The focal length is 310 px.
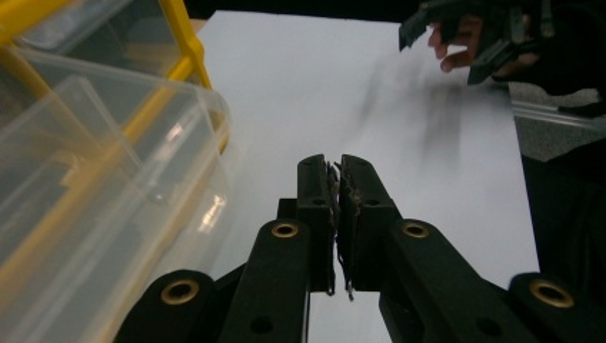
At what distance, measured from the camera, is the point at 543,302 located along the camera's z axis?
0.06 metres

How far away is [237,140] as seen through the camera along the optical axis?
0.38 meters

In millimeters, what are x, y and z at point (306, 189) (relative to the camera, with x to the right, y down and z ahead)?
(1, 5, 91)

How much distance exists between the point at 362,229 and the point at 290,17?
56.1 cm

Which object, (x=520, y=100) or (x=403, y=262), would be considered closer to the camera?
(x=403, y=262)

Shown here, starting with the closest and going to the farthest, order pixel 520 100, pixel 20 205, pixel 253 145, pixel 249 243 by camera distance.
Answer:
pixel 20 205 → pixel 249 243 → pixel 253 145 → pixel 520 100

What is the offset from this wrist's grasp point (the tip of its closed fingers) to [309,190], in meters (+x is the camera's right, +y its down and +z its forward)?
(-0.008, -0.002, -0.024)

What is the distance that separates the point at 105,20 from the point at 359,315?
0.28m

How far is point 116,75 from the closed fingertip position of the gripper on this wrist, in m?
0.11

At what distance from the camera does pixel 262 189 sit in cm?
33.5

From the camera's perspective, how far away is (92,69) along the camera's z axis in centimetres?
14.1

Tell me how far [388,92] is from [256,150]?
19.7 cm

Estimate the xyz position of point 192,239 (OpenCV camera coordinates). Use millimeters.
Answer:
(-108, 66, 302)

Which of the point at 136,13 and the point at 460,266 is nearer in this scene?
the point at 460,266

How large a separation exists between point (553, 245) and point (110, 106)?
41.9 centimetres

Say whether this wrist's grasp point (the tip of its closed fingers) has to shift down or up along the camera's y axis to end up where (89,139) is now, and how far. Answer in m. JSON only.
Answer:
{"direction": "up", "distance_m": 0.024}

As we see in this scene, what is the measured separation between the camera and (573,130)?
47.83 inches

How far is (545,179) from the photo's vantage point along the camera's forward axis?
388 mm

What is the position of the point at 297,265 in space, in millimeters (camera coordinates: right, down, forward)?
(-1, 19, 63)

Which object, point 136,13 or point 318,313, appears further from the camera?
point 318,313

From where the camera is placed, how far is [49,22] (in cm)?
16.3

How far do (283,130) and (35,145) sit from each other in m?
0.27

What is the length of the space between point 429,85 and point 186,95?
0.38 m

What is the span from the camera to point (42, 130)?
0.14m

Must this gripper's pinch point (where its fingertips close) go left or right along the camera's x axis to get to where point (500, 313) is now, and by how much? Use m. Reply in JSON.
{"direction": "right", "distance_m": 0.022}

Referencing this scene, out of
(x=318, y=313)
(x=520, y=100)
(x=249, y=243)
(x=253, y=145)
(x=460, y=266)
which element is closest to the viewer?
(x=460, y=266)

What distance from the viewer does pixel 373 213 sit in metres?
0.08
